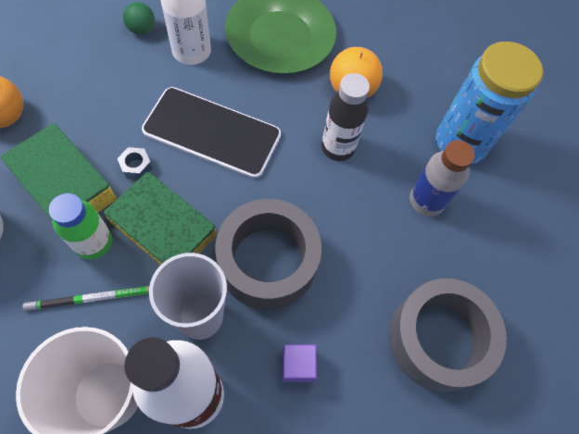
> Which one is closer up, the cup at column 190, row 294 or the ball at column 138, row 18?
the cup
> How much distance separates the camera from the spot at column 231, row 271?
529 millimeters
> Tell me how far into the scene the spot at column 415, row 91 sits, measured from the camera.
692 millimeters
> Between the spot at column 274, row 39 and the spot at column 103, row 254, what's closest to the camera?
the spot at column 103, row 254
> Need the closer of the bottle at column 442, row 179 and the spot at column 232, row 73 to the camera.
the bottle at column 442, row 179
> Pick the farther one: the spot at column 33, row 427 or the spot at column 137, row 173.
the spot at column 137, row 173
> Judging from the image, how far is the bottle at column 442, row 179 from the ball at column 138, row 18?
427 millimeters
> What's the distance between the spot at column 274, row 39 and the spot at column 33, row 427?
528 millimeters
